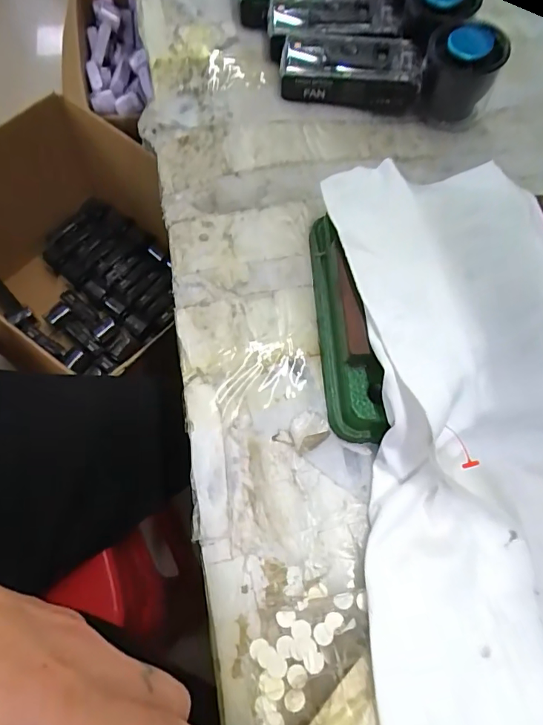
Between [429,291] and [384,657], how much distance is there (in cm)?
18.0

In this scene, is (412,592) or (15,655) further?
(412,592)

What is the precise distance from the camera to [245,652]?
0.223 m

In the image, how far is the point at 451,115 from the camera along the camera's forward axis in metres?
0.353

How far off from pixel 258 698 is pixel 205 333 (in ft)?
0.627

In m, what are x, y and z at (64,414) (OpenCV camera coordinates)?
(-0.232, 0.058, 0.521)

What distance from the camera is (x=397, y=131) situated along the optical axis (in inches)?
14.10

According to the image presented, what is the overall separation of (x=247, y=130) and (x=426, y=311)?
7.41 inches

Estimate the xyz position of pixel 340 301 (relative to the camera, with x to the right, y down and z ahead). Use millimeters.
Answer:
(40, -35, 267)

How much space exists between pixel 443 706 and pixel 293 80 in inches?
14.88

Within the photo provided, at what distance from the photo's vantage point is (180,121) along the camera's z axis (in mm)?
340

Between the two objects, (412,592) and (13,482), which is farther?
(13,482)

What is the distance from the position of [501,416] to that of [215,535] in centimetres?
16.4

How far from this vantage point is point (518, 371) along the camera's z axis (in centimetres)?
24.5

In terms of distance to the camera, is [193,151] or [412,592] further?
[193,151]

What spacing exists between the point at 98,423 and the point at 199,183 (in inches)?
12.82

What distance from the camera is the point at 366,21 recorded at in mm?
340

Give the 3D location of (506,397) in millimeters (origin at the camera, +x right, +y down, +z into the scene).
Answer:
(124, 19, 245)

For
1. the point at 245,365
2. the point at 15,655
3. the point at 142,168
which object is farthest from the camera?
the point at 142,168

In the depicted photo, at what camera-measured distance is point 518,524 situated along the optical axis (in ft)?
0.785

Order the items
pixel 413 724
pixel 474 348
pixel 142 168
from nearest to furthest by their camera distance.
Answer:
pixel 413 724 < pixel 474 348 < pixel 142 168

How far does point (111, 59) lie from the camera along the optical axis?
3.893 feet

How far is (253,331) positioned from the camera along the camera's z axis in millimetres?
288
